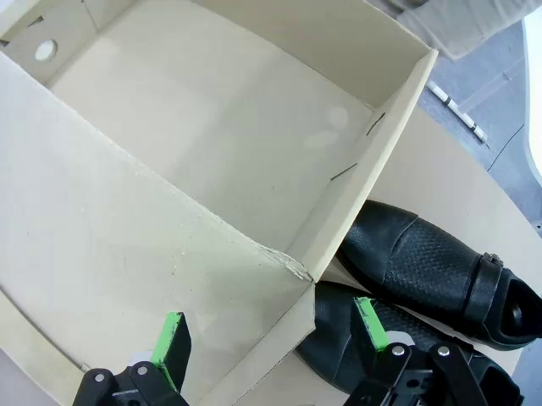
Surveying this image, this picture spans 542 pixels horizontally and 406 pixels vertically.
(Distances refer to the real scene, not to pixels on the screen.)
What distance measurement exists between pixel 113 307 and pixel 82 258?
0.038 metres

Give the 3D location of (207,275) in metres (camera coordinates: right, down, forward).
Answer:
(-0.033, 0.033, 0.156)

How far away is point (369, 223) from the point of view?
0.824ft

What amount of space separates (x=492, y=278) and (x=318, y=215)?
0.529 ft

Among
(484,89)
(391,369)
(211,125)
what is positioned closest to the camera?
(391,369)

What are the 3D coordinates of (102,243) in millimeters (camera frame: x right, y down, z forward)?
(-99, 19, 164)

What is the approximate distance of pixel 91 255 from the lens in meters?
0.168

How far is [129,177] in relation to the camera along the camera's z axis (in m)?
0.147

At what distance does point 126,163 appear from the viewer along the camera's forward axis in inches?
5.75

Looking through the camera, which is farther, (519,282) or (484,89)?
(484,89)

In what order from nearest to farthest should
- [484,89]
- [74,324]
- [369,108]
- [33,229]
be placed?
[33,229], [74,324], [369,108], [484,89]

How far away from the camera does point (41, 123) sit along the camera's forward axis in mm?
148

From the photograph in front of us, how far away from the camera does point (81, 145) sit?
0.483 ft

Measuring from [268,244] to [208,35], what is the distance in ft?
0.780

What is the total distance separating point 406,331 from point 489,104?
6.727 feet

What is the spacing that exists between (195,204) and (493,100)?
2.222 m

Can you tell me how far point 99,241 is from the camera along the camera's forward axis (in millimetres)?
164

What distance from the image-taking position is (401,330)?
0.718 feet

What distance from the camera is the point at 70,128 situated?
146 mm

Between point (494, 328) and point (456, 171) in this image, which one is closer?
point (494, 328)

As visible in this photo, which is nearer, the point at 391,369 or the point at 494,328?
the point at 391,369

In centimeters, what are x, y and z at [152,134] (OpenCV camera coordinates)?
(-11.2, -7.3, 27.4)

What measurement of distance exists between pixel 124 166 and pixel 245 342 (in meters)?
0.118
